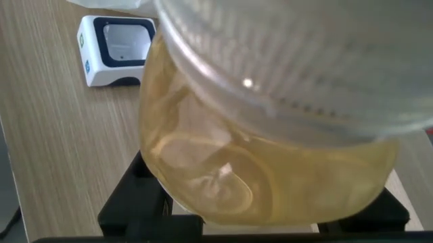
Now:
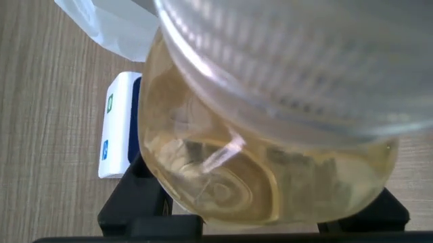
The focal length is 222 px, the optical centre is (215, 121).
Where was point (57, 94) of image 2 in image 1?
[45, 42]
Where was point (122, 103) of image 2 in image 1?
[90, 34]
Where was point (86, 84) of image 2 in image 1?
[62, 34]
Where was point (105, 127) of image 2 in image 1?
[83, 55]
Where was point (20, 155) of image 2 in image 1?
[37, 77]
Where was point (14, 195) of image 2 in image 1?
[42, 98]
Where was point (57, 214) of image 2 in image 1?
[70, 107]
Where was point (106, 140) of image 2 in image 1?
[86, 61]
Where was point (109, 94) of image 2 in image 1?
[79, 34]
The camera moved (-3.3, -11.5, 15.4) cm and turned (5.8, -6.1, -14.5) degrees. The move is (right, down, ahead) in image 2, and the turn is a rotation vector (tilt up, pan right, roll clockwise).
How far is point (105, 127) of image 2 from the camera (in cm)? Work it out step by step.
Match in image 1: (83, 55)
Lens distortion: small
Without the rotation = (83, 55) rotated by (-5.8, 6.1, 14.5) degrees = (132, 56)
Disparity in y = 56 - 127 = -71 px
Pixels from centre = 56 - 121 = -65 px
Depth = (focal length * move down - pixels from centre * move ahead) / disparity = (222 * (-11.5) - (-65) * 15.4) / (-71) = (-2553 - (-1001)) / (-71) = -1552 / (-71) = 21.9 cm
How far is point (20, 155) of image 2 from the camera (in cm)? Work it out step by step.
Match in image 1: (37, 77)
Lens distortion: small
Without the rotation = (37, 77) rotated by (-5.8, 6.1, 14.5) degrees = (88, 66)
Disparity in y = 66 - 155 = -89 px
Pixels from centre = 66 - 121 = -55 px
Depth = (focal length * move down - pixels from centre * move ahead) / disparity = (222 * (-11.5) - (-55) * 15.4) / (-89) = (-2553 - (-847)) / (-89) = -1706 / (-89) = 19.2 cm
